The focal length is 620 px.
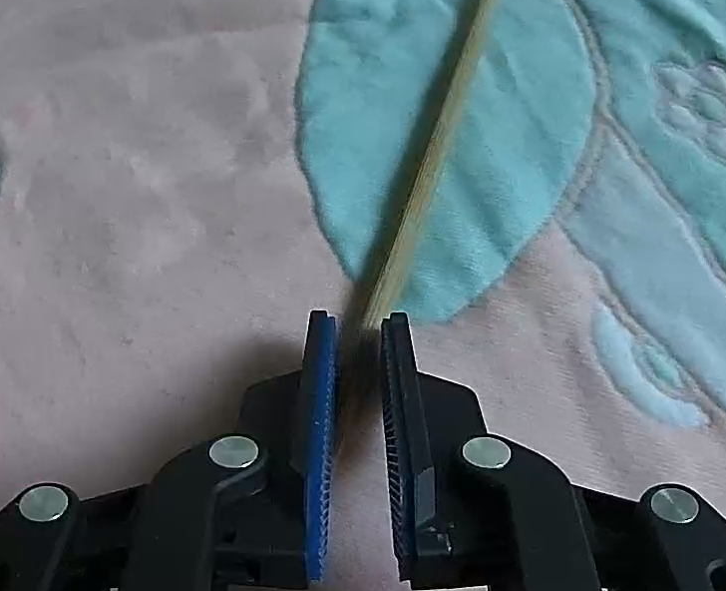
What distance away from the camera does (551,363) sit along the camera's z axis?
0.433 ft

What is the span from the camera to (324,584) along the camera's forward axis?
117 millimetres

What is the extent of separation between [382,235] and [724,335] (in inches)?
3.47

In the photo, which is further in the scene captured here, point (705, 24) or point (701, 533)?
point (705, 24)

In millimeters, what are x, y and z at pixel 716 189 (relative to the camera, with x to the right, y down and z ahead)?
(96, -25, 145)

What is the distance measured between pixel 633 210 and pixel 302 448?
108mm

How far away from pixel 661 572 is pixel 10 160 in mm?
200

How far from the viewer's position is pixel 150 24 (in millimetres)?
192

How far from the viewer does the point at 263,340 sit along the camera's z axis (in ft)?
0.463

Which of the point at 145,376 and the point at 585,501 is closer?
the point at 585,501

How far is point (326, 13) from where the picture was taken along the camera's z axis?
0.605 ft

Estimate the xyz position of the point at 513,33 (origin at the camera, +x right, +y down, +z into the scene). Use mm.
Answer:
(47, -79, 173)

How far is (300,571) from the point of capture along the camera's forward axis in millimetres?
70

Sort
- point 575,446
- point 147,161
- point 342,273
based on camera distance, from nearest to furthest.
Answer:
point 575,446 → point 342,273 → point 147,161

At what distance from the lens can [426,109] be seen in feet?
0.538

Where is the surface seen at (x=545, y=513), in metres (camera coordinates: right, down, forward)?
(0.022, 0.027, 0.069)

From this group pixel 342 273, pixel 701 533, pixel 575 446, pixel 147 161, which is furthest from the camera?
pixel 147 161

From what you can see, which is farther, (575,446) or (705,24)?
(705,24)

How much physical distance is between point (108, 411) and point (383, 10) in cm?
14.5

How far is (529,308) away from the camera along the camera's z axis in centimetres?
13.8

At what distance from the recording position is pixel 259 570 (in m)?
0.070

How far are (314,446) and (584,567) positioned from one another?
4.0 centimetres

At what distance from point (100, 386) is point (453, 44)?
13.9cm
